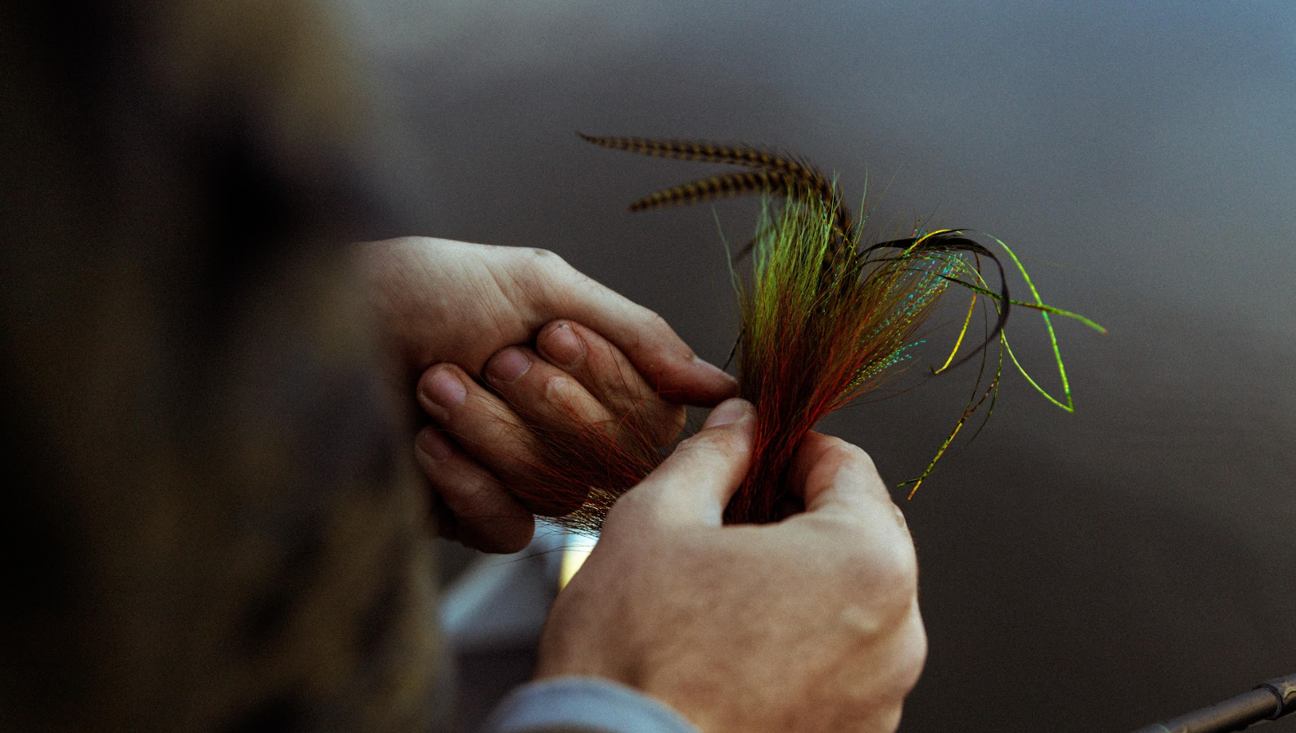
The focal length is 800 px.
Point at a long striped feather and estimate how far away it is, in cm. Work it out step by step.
Position in the image: (732, 155)
Edge pixels: (577, 132), (849, 208)
Span in pixels = sqrt((849 - 577)^2 + (208 - 132)^2) = 282 px
Actual span: about 8.3 cm
Depth = focal length * actual span / span in pixels = 800 * 8.3 / 282 = 23.5 cm
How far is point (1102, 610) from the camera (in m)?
0.283
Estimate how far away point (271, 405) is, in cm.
10.6
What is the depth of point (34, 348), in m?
0.093
